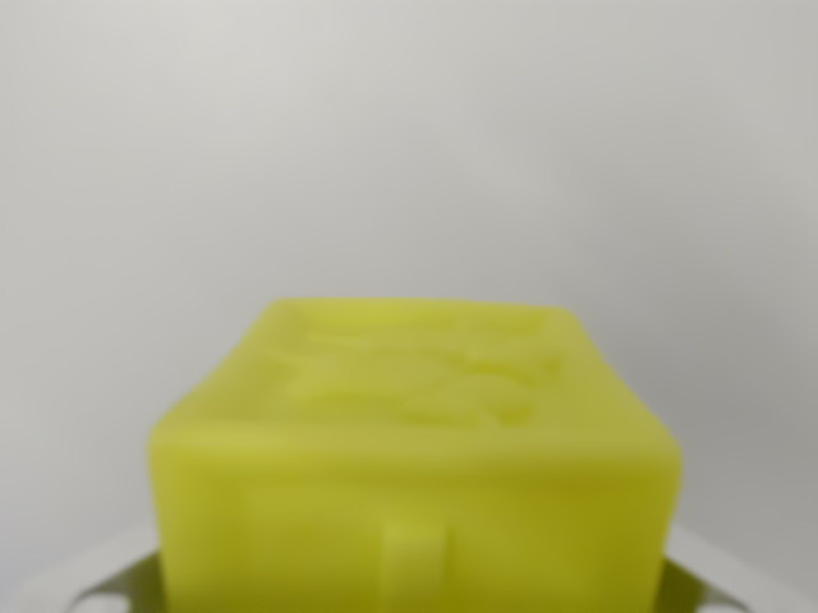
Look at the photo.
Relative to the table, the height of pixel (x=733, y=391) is 0.0 centimeters.
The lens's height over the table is 35.9 centimeters.
